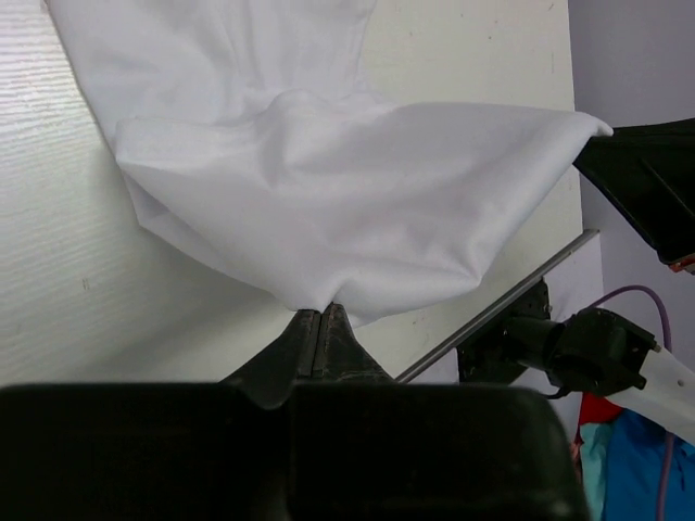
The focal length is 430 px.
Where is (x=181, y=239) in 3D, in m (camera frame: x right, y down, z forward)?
(-0.102, -0.016, 0.275)

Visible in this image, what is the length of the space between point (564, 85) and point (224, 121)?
0.51 m

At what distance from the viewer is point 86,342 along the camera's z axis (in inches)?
10.16

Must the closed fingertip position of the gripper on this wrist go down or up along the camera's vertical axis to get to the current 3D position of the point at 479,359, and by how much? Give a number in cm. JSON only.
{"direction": "down", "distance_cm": 9.6}

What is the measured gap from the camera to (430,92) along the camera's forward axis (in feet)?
1.37

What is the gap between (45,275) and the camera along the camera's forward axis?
241 mm

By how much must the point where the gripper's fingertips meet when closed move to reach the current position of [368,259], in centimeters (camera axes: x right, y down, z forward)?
(1.6, -1.8, 1.1)

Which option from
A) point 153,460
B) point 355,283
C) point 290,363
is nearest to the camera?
point 153,460

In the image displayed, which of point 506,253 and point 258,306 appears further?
point 506,253

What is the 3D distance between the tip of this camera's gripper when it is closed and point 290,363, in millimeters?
59

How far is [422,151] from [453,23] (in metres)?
0.27

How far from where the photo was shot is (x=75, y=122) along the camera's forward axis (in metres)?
0.24

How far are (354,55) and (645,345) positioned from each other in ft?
1.31

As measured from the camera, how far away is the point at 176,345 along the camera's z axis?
29.2cm

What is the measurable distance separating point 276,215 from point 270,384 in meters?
0.14

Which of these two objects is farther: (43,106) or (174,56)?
(174,56)

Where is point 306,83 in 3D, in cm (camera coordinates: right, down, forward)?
(-2.5, -14.1, 33.1)

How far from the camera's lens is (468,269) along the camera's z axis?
0.18 meters

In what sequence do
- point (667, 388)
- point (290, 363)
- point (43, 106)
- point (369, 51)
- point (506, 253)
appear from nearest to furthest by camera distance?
point (290, 363)
point (43, 106)
point (369, 51)
point (667, 388)
point (506, 253)

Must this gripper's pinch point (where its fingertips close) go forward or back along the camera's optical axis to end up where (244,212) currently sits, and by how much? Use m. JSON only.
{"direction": "forward", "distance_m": 0.059}

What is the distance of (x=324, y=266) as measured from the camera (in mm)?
149

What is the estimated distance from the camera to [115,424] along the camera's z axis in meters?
0.03

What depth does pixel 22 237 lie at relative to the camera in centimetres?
23.2

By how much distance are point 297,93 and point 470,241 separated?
182 mm

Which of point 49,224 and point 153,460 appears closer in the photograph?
point 153,460

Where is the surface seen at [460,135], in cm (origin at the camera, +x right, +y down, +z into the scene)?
(6.7, -7.1, 23.4)

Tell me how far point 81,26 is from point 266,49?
0.12m
